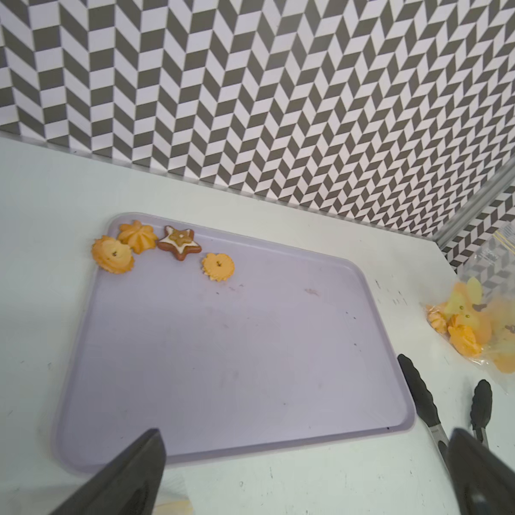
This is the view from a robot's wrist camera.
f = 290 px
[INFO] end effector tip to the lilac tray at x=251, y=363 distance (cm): 25
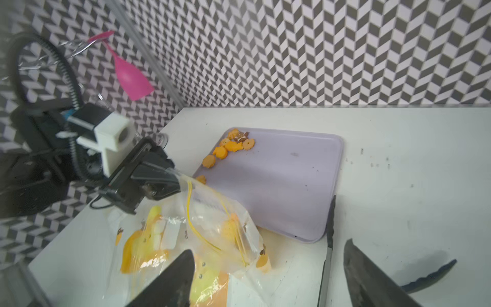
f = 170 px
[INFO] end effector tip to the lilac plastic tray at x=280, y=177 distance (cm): 32
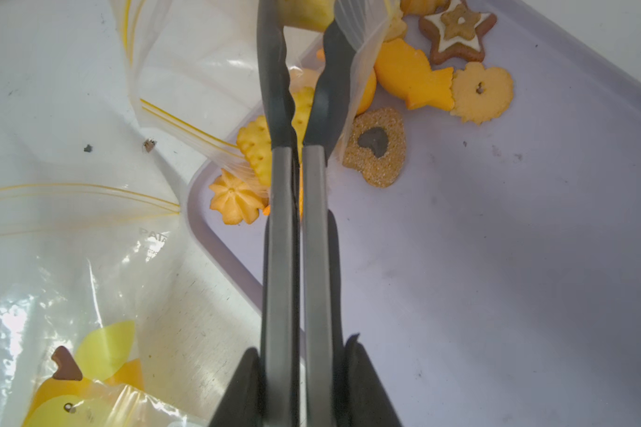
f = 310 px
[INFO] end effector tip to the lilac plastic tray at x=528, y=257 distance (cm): 19
